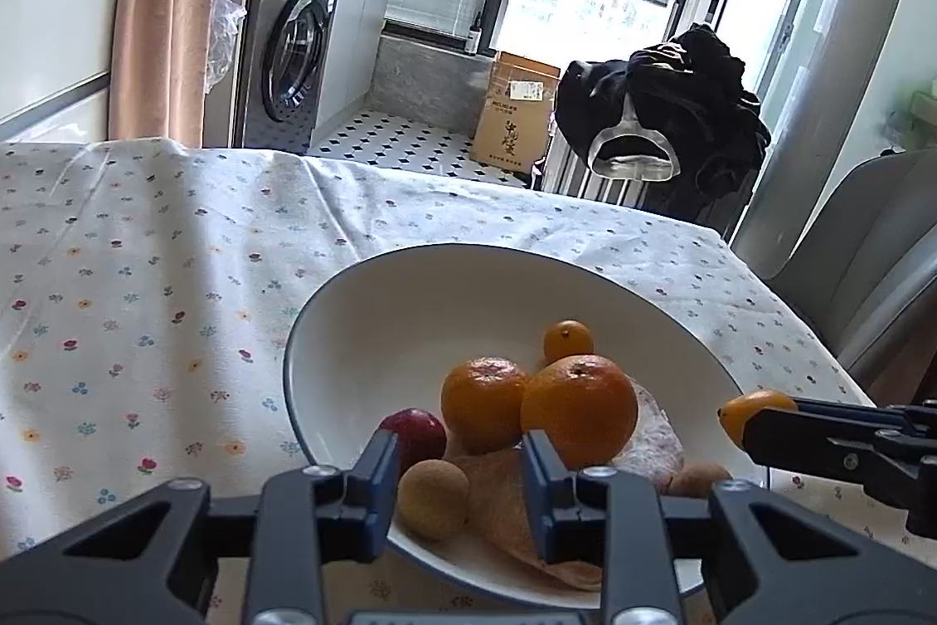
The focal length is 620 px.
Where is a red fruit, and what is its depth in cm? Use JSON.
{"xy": [422, 439], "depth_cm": 22.1}
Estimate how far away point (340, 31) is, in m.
2.091
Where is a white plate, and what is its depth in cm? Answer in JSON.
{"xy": [371, 349], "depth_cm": 26.5}
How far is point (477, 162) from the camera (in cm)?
247.6
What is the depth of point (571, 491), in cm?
10.3
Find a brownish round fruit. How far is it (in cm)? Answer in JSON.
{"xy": [584, 402], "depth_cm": 20.5}
